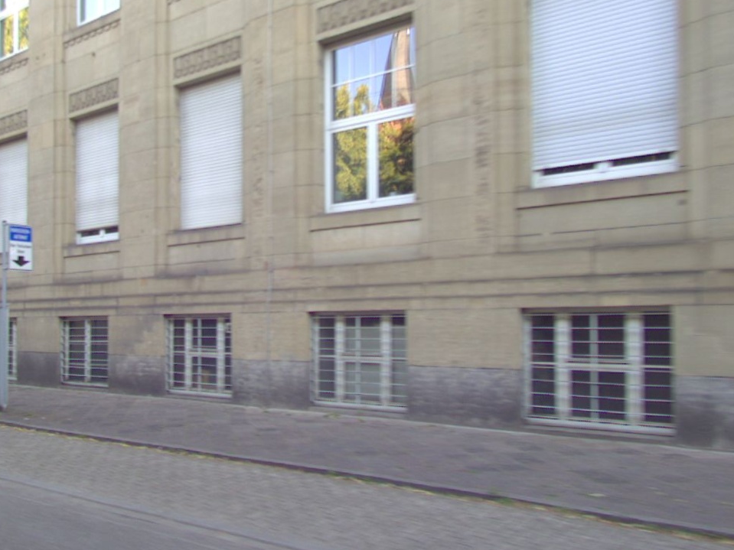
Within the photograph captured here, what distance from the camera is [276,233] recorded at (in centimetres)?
1221

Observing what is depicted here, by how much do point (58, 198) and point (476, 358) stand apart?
9.97 meters

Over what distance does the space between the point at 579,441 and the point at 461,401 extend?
1502 mm

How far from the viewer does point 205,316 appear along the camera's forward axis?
12776mm

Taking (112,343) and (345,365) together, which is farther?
(112,343)

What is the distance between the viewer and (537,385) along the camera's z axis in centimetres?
992

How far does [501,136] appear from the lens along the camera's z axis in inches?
408

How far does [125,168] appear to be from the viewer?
14.3m

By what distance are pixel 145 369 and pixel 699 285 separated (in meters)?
8.95

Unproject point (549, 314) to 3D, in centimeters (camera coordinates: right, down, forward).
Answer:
(220, 48, 996)

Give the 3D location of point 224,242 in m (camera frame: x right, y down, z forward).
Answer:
(-2.44, -0.56, 12.97)

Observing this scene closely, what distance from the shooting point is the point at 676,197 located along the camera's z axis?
931 centimetres

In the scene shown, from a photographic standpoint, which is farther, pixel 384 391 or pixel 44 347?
pixel 44 347

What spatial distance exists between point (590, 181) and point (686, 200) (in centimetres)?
118

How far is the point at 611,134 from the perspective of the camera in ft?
32.6

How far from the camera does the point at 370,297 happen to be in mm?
11116

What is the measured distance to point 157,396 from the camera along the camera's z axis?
13.3 metres

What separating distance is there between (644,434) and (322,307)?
15.0 feet

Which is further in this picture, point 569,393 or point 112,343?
point 112,343

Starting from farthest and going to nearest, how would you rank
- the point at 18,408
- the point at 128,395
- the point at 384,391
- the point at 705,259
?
the point at 128,395 > the point at 18,408 > the point at 384,391 > the point at 705,259

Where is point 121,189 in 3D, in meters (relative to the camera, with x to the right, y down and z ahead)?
(-4.77, -1.64, 14.41)

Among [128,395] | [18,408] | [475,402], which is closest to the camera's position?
[475,402]

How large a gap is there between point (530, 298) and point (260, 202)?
4735 mm
